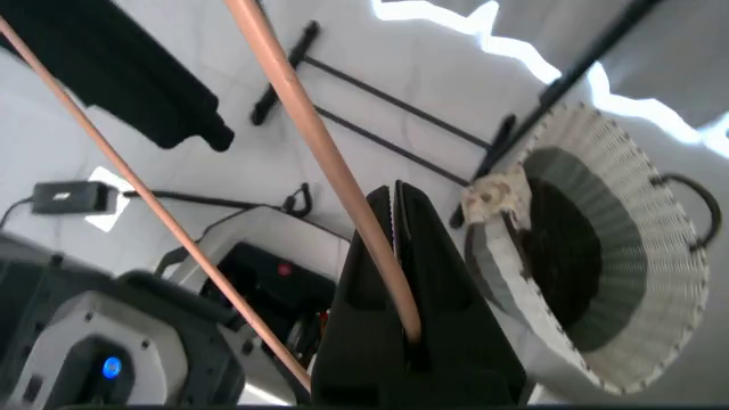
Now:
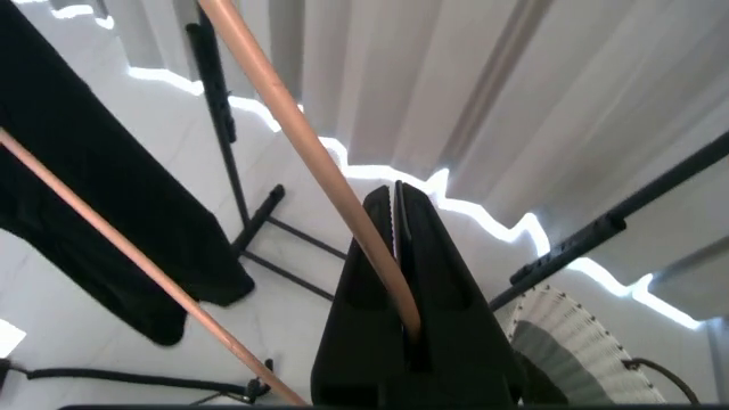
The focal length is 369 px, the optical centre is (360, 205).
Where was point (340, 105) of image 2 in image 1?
out of view
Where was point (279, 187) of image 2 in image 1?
[313, 24]
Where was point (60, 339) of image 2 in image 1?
[140, 169]
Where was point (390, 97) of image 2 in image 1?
out of view
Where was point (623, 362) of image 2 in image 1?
[650, 179]
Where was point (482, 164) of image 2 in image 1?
out of view
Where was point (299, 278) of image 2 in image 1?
[335, 115]
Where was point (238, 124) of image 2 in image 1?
out of view
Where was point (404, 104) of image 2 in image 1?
out of view
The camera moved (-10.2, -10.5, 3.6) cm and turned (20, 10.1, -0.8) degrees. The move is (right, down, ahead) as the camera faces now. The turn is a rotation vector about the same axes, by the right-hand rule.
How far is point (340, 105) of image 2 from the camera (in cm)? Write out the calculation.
Same point in image 1: out of view, so can't triangulate
Depth ≈ 116.5 cm
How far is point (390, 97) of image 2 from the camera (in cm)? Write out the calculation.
Same point in image 1: out of view, so can't triangulate
Depth ≈ 105.4 cm
